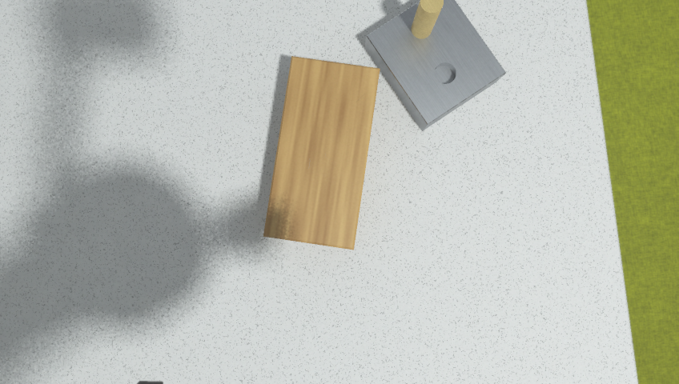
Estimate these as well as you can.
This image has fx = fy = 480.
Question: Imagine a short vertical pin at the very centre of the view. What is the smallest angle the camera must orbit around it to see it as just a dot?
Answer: 4°

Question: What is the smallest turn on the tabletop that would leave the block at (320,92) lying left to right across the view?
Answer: 82°

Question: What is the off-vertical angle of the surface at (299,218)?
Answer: 90°

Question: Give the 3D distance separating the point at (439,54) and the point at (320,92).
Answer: 8.1 cm

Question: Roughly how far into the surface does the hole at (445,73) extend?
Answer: 0.6 cm

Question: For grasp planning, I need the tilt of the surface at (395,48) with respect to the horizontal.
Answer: 0°

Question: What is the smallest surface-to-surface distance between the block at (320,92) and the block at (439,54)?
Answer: 0.7 cm

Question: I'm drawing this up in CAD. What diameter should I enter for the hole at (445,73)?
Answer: 1.4 cm

